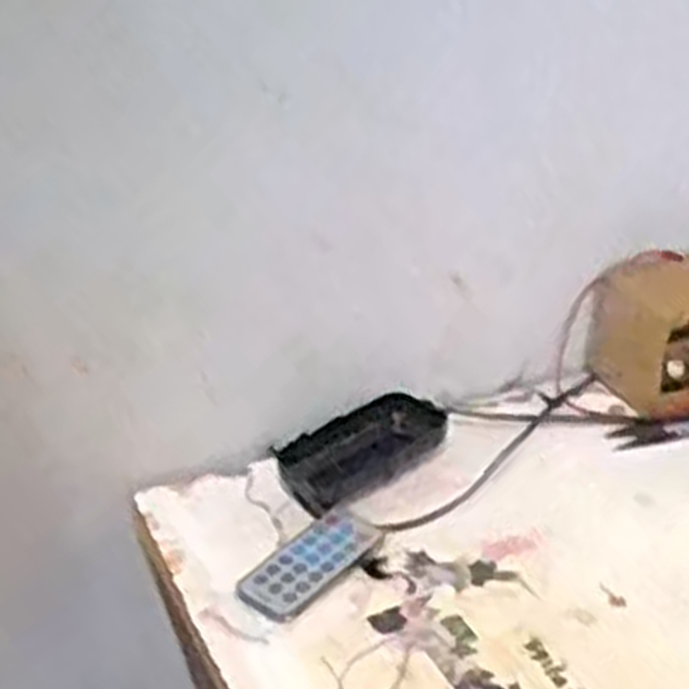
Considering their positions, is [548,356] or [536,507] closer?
[536,507]

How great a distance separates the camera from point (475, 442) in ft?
2.487

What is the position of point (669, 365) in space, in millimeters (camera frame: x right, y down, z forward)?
(205, 14, 781)

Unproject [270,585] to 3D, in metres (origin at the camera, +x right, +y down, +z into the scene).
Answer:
(-0.040, 0.130, 0.660)

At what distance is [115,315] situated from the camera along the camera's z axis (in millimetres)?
664

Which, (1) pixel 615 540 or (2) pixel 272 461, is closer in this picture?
(1) pixel 615 540

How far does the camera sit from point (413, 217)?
2.472ft

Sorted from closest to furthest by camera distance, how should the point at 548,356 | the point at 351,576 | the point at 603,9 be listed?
the point at 351,576, the point at 603,9, the point at 548,356

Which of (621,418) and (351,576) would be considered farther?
(621,418)

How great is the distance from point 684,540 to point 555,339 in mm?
201

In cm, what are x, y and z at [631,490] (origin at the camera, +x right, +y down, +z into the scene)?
(16.6, 8.5, 71.1)

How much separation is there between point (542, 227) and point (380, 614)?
290 mm

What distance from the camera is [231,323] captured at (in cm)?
72.9

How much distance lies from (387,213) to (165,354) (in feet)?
0.509

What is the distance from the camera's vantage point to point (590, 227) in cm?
81.4

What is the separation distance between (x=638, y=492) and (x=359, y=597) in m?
0.179

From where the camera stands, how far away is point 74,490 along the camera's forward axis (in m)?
0.741

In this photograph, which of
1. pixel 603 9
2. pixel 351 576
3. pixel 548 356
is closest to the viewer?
pixel 351 576

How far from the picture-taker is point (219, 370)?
0.744 meters

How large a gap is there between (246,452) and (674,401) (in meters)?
0.275

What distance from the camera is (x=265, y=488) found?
73.0cm

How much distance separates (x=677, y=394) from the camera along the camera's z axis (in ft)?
2.576
